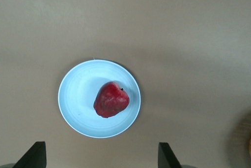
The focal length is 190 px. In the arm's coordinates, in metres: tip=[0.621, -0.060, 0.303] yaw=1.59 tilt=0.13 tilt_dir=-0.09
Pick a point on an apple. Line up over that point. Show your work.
Apple: pixel (111, 99)
Where the gripper would land: (110, 85)
Error right in the picture: about 0.003 m
Error up in the picture: about -0.023 m
Picture right, in the arm's axes = (cos(yaw), sin(yaw)) = (cos(1.59), sin(1.59)) = (-0.019, 1.000)
Picture up, in the arm's axes = (-sin(yaw), cos(yaw)) = (-1.000, -0.019)
Move = error right * picture right + error up * picture up = 0.003 * (-0.019, 1.000) + (-0.023) * (-1.000, -0.019) = (0.023, 0.003) m
Goal = tip + move = (0.621, -0.060) + (0.023, 0.003) = (0.644, -0.057) m
Length of the move = sqrt(0.023^2 + 0.003^2) = 0.023 m
Already lined up (within 0.02 m)? 0.023 >= 0.02, so no
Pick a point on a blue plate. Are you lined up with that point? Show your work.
Blue plate: pixel (76, 103)
Where the gripper would land: (110, 85)
Error right in the picture: about -0.091 m
Error up in the picture: about -0.061 m
Picture right, in the arm's axes = (cos(yaw), sin(yaw)) = (cos(1.59), sin(1.59)) = (-0.019, 1.000)
Picture up, in the arm's axes = (-sin(yaw), cos(yaw)) = (-1.000, -0.019)
Move = error right * picture right + error up * picture up = -0.091 * (-0.019, 1.000) + (-0.061) * (-1.000, -0.019) = (0.063, -0.090) m
Goal = tip + move = (0.621, -0.060) + (0.063, -0.090) = (0.684, -0.150) m
Length of the move = sqrt(0.063^2 + (-0.090)^2) = 0.110 m
Lined up (within 0.02 m)? 0.110 >= 0.02, so no
